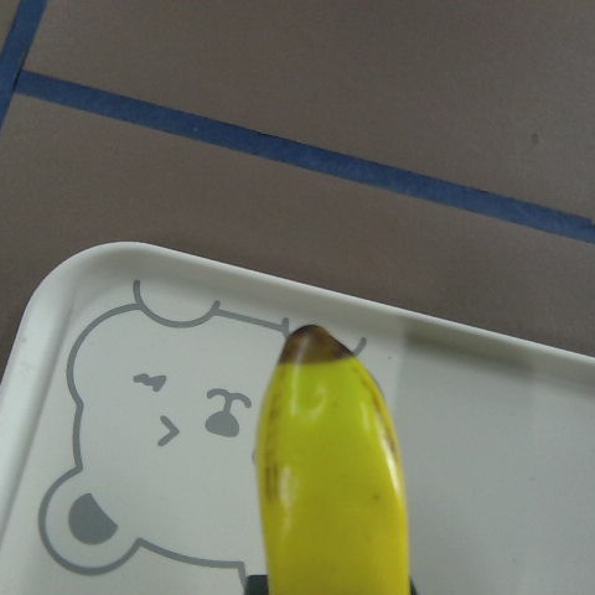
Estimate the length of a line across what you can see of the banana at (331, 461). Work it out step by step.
True size: about 2.9 cm
Endpoints: (256, 467), (400, 457)
Size in the image = sqrt((400 - 256)^2 + (467 - 457)^2) = 144 px
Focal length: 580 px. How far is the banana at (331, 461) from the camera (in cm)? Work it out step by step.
Distance = focal length * true size / size in the image = 580 * 2.9 / 144 = 11.7 cm
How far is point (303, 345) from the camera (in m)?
0.129
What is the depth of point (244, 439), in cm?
19.9
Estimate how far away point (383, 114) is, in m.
0.227
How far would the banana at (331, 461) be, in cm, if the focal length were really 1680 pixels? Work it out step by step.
Distance = focal length * true size / size in the image = 1680 * 2.9 / 144 = 33.8 cm
